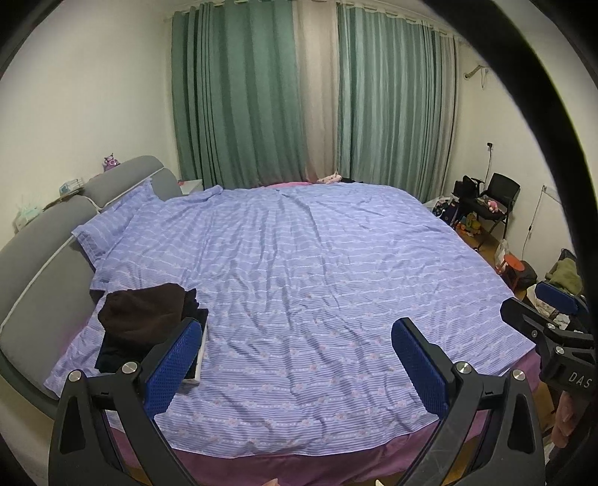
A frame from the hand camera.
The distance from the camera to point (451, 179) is 2227 mm.
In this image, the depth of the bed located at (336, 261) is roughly 818 mm.
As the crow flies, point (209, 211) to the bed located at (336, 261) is 743 mm.
